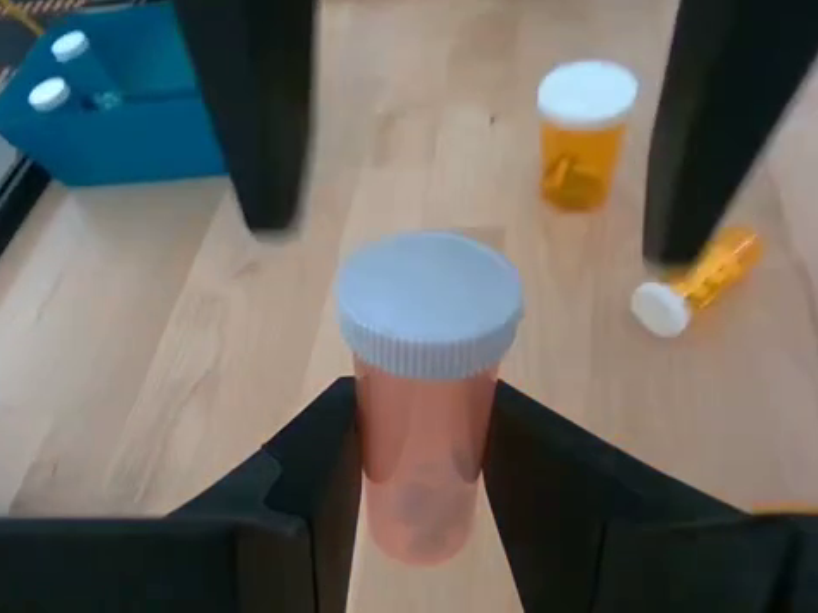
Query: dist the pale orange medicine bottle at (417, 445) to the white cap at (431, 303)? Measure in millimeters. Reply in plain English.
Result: Roughly 24 mm in a straight line.
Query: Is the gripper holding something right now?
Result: Yes, it has a capped bottle between its fingers.
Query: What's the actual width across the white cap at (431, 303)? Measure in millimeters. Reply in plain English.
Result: About 25 mm across.
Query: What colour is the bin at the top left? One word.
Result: Blue
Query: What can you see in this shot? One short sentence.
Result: Several orange pill bottles with white lids, a blue bin with white-capped bottles in it, black gripper parts and a wooden table.
